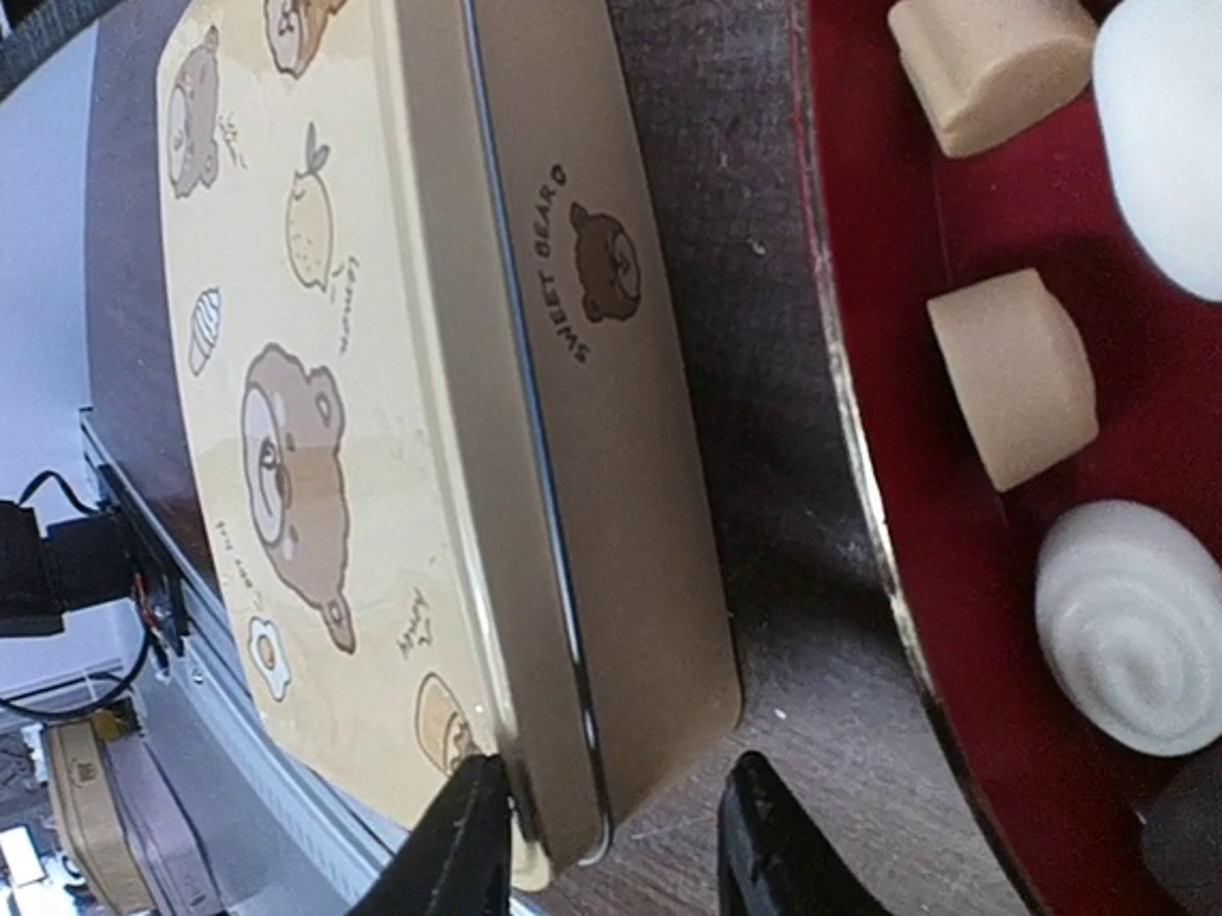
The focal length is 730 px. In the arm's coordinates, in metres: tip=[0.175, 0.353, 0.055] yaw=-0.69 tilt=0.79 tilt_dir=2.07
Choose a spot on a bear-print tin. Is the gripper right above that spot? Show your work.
Bear-print tin: pixel (435, 407)
Where the gripper would land: (612, 785)
Offset right in the picture ≈ -0.018 m
Offset up in the picture ≈ 0.054 m
Picture right, in the arm's axes = (cos(yaw), sin(yaw)) = (cos(-0.69), sin(-0.69)) = (0.771, -0.637)
Picture up, in the arm's axes = (-sin(yaw), cos(yaw)) = (0.637, 0.771)
Move = offset right × picture right + offset up × picture up = -0.018 × (0.771, -0.637) + 0.054 × (0.637, 0.771) = (0.021, 0.053) m
New position = tip + move = (0.175, 0.353) + (0.021, 0.053) = (0.196, 0.406) m
Distance to move = √(0.021² + 0.053²) = 0.057 m
Lined up (within 0.02 m)? 0.057 ≥ 0.02, so no
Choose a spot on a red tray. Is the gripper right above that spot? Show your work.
Red tray: pixel (912, 225)
Where the gripper would land: (612, 785)
Offset right in the picture ≈ 0.025 m
Offset up in the picture ≈ 0.076 m
Picture right, in the arm's axes = (cos(yaw), sin(yaw)) = (cos(-0.69), sin(-0.69)) = (0.771, -0.637)
Picture up, in the arm's axes = (-sin(yaw), cos(yaw)) = (0.637, 0.771)
Move = offset right × picture right + offset up × picture up = 0.025 × (0.771, -0.637) + 0.076 × (0.637, 0.771) = (0.068, 0.043) m
New position = tip + move = (0.175, 0.353) + (0.068, 0.043) = (0.243, 0.396) m
Distance to move = √(0.068² + 0.043²) = 0.080 m
Lined up (within 0.02 m)? 0.080 ≥ 0.02, so no
